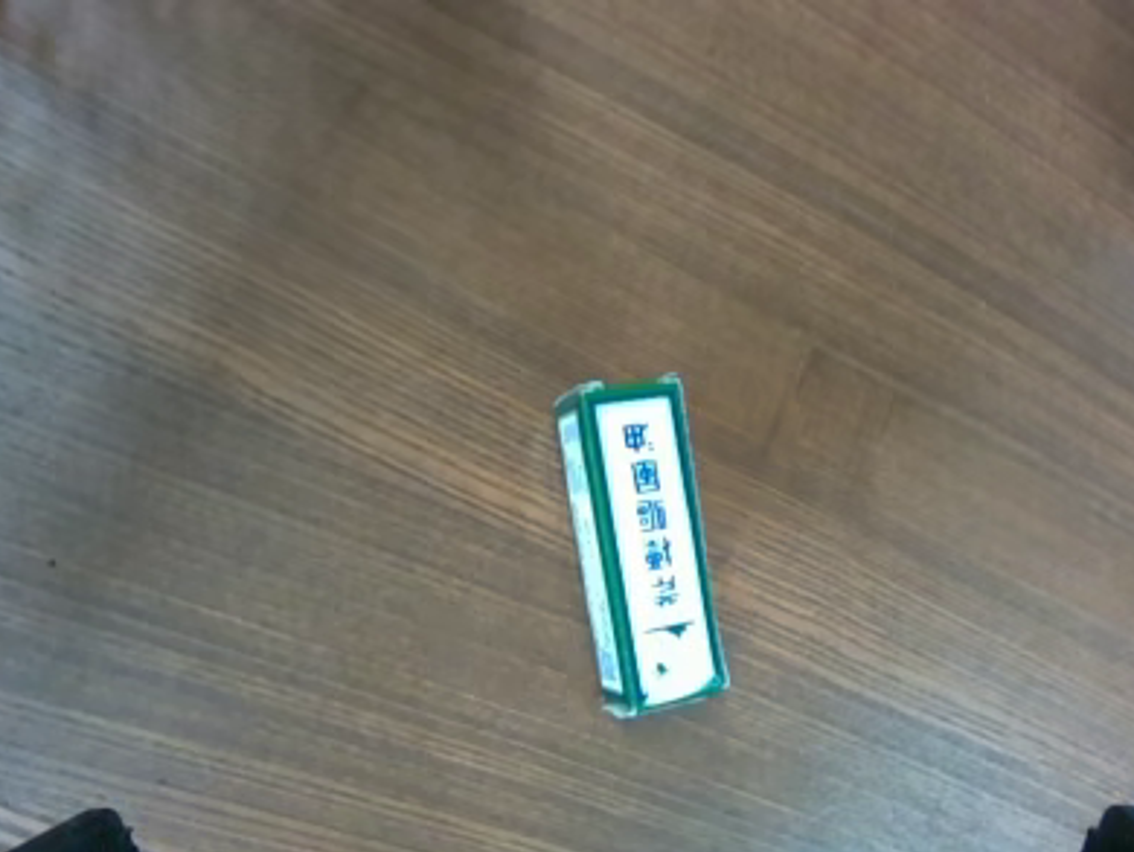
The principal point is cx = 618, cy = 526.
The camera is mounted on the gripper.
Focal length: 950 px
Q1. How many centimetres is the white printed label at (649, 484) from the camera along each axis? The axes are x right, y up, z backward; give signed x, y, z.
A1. 0.9, 1.2, -27.3

